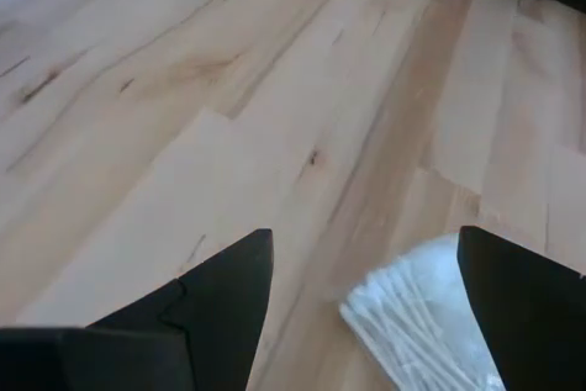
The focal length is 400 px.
| the white packet at (412,310) fingertip range | 8.6 cm |
